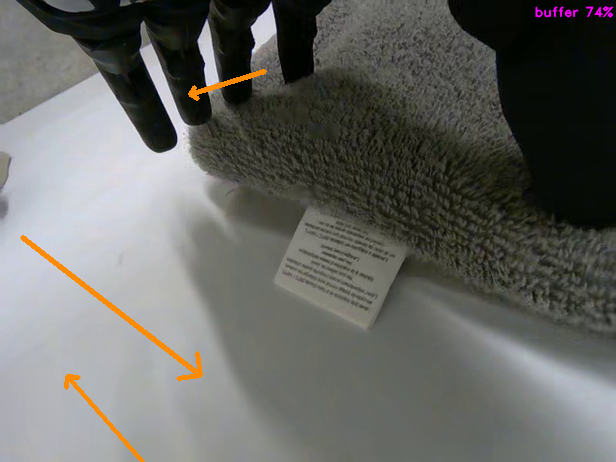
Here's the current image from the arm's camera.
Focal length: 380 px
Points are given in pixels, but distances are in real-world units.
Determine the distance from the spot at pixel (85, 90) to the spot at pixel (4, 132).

That's roughly 4.4 inches.

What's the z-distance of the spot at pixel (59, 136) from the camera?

15.3 inches.

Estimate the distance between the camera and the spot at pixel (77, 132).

I'd say 14.7 inches.

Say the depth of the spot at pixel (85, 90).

20.1 inches, roughly.

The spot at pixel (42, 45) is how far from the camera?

I'd estimate 21.2 inches.

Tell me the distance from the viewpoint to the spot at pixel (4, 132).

I'd say 19.0 inches.

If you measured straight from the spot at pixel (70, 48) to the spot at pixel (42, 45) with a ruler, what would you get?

About 1.3 inches apart.

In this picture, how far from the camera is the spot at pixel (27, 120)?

19.6 inches.

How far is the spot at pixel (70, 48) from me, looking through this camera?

Around 21.9 inches.

